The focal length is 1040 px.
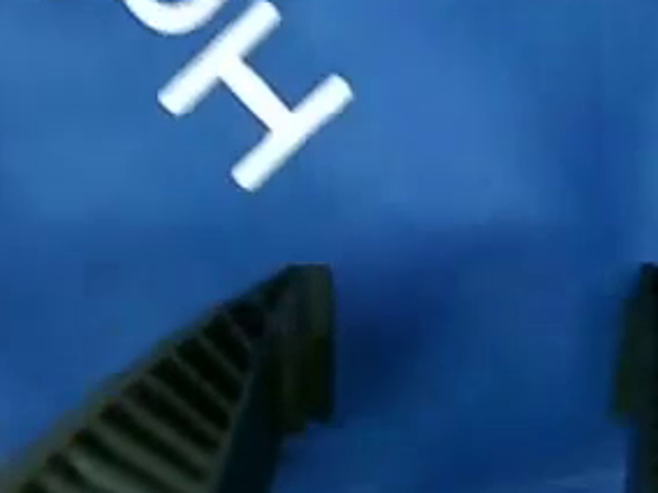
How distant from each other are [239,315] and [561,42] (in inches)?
2.10

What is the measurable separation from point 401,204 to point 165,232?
3.3 centimetres

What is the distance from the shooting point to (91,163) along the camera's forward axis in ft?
0.463

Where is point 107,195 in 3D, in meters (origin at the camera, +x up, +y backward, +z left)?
(0.007, -0.143, 0.030)

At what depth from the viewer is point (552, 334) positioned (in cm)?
14.2

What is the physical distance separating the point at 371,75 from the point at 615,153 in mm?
34

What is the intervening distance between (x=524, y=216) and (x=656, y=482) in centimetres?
5.0

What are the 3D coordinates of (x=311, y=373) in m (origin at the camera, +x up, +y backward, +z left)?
(-0.015, -0.127, 0.002)

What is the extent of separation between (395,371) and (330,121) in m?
0.036

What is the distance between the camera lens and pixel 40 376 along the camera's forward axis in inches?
6.09

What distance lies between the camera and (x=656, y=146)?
0.135 metres

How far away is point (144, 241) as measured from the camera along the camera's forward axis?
0.145 metres

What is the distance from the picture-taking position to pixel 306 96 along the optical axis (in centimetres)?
13.4

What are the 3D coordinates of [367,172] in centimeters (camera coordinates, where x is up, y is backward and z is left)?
(1.0, -13.7, -0.5)

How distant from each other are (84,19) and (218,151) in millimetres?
24

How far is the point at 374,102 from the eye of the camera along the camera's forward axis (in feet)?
0.438

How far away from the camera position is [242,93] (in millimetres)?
136

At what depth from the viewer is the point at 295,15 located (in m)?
0.131
